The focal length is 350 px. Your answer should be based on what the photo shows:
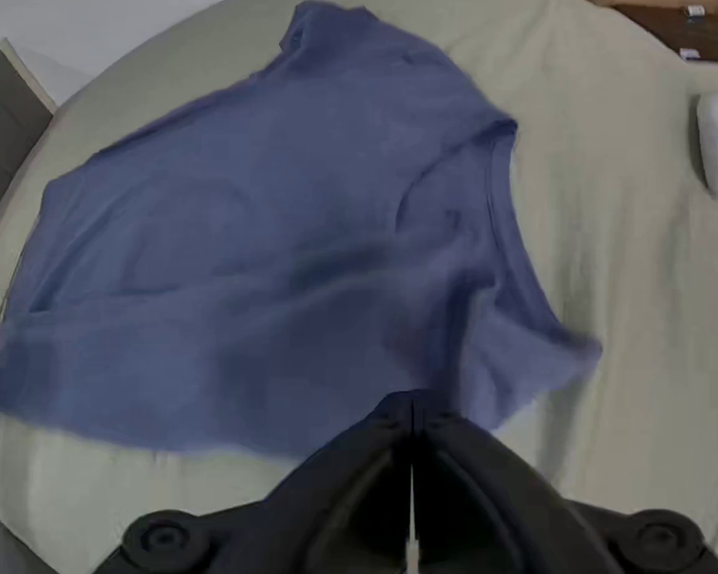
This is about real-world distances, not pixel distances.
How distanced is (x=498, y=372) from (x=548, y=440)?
4.3 centimetres

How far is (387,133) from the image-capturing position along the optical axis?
0.851 feet

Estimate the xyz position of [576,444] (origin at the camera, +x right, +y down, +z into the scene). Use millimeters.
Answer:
(100, 79, 139)

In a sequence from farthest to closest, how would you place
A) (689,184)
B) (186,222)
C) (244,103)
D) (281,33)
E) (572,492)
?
(281,33)
(244,103)
(186,222)
(689,184)
(572,492)

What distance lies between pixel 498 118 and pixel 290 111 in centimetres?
19.6

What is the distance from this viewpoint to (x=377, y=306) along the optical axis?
0.20 meters

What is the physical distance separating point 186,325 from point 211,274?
0.135 ft

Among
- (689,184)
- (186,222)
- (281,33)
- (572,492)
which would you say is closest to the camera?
(572,492)

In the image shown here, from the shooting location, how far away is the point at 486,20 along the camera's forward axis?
1.017 ft

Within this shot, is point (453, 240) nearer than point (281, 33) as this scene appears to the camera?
Yes

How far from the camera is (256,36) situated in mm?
452

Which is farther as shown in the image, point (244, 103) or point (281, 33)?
point (281, 33)

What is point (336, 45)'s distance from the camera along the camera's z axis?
324mm

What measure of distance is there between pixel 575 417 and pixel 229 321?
0.21 meters

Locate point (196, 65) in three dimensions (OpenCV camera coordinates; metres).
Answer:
(-0.282, -0.351, 0.471)

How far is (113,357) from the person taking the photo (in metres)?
0.24

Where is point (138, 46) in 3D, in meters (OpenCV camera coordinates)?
(-0.704, -0.690, 0.778)

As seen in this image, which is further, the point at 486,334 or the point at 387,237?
the point at 387,237

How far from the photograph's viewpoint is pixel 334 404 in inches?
7.25

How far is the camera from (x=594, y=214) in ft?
0.60

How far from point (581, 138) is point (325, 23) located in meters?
0.30

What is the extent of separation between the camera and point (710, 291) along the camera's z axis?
0.14 metres

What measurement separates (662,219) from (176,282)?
0.35 m
